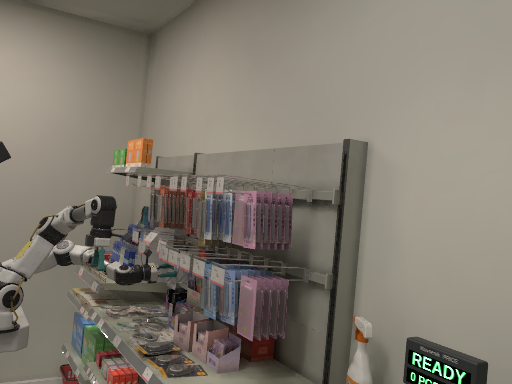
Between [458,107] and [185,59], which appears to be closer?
[458,107]

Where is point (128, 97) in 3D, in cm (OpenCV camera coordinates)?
(-97.0, -71.9, 366.5)

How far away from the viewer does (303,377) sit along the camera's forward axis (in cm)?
165.8

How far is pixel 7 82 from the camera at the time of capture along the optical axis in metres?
3.240

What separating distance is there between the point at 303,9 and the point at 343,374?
4.680ft

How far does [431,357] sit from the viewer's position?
3.564ft

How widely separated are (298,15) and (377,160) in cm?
82.0

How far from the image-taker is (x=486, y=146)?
1245mm

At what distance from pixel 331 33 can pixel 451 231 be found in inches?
35.98

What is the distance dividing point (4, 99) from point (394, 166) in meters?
2.789

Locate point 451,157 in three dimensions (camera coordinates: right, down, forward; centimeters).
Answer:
(54.0, -9.5, 133.2)

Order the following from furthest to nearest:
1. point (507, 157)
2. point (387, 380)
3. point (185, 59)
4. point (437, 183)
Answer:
point (185, 59) > point (387, 380) > point (437, 183) > point (507, 157)

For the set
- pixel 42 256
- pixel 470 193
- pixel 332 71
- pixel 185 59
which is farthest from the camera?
pixel 185 59

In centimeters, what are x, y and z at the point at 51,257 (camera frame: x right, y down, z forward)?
(-84.5, 27.1, 199.1)

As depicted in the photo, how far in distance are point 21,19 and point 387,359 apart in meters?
3.172

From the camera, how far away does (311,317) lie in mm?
1663

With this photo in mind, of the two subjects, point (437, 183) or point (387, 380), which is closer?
point (437, 183)

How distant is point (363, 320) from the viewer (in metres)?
1.423

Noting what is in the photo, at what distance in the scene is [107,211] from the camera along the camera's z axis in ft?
5.047

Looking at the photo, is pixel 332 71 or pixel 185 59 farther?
pixel 185 59

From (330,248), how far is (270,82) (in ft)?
2.980

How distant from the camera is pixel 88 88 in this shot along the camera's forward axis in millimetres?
3512

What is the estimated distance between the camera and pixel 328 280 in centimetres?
157.0
